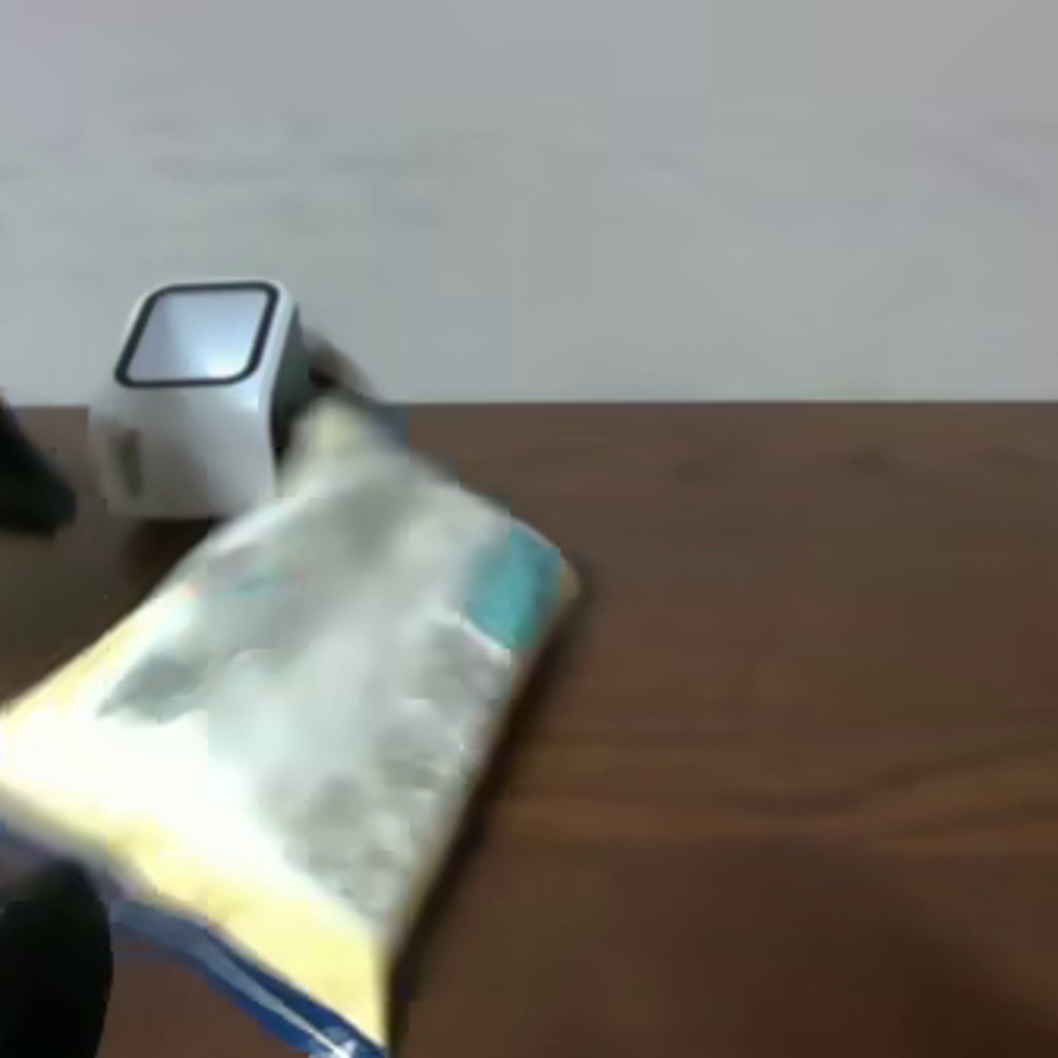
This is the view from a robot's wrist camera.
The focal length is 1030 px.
the scanner @ (196, 392) - width: 0.102 metres
direct distance the scanner @ (196, 392)–the packet @ (284, 735): 0.273 metres
